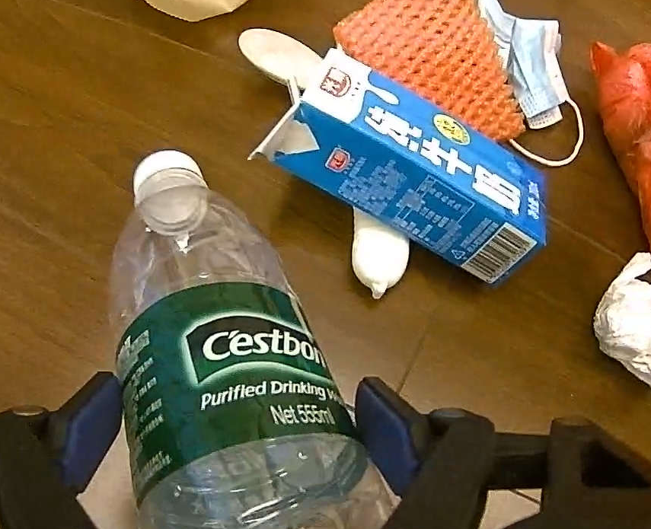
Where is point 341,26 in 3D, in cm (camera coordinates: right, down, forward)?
(1.1, -12.3, 27.7)

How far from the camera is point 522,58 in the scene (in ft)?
1.021

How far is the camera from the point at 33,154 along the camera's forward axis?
27.4 cm

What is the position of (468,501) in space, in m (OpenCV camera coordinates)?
(0.021, 0.033, 0.074)

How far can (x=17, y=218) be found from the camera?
0.257 meters

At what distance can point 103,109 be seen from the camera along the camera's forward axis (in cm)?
29.3

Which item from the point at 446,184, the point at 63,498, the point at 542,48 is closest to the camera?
the point at 63,498

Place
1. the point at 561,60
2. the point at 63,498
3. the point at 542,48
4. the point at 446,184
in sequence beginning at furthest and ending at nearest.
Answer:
1. the point at 561,60
2. the point at 542,48
3. the point at 446,184
4. the point at 63,498

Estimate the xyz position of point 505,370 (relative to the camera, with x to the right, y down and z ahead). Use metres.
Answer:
(0.088, 0.051, 0.262)

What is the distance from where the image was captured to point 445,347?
0.263 m

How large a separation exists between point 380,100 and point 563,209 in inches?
5.57

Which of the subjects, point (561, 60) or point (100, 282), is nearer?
point (100, 282)

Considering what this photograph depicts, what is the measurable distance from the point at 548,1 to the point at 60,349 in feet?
1.421

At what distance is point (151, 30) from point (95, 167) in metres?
0.110

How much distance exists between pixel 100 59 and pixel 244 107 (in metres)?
0.098

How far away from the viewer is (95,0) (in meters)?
0.334

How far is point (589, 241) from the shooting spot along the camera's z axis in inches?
11.92

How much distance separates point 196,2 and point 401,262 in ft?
0.650

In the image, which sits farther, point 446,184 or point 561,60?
point 561,60

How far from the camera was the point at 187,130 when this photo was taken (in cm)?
29.4

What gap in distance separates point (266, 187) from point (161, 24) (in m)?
0.141

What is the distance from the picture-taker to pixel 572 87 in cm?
35.7

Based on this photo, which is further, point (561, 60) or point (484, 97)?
point (561, 60)
